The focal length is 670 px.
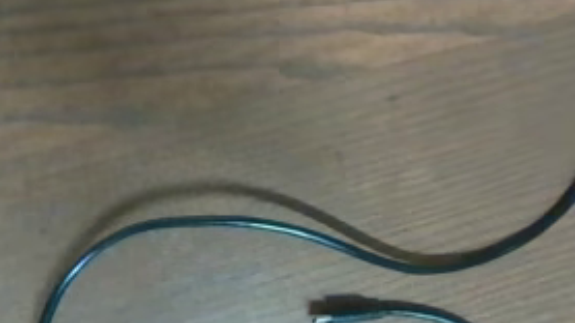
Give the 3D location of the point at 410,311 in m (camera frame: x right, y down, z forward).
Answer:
(0.054, 0.067, 0.296)

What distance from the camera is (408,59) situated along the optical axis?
32.1 cm

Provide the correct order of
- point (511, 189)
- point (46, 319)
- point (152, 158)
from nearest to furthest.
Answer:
point (46, 319) < point (152, 158) < point (511, 189)

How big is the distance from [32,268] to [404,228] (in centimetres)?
16.2

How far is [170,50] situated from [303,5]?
0.215ft

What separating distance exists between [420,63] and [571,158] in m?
0.09

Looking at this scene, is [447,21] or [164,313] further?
[447,21]

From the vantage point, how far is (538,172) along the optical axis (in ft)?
1.06

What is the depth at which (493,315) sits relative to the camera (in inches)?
12.01

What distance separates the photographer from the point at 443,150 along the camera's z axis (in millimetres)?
316

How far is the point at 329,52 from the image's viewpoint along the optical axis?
0.32 m

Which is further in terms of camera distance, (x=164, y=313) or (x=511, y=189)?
(x=511, y=189)

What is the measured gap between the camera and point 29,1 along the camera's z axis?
0.30 metres

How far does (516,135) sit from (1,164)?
0.23m

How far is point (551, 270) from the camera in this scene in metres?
0.31

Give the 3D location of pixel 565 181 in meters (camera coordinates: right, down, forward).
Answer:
(0.134, 0.010, 0.324)

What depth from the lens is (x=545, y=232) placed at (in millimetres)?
317

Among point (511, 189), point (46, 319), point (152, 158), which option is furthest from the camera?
point (511, 189)

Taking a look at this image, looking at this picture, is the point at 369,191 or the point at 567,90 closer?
the point at 369,191

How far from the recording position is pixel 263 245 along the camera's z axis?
293 mm

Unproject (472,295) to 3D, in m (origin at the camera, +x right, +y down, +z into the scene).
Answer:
(0.085, 0.061, 0.305)

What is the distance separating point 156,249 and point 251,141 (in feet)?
0.21

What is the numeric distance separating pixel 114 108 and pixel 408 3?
0.15 meters
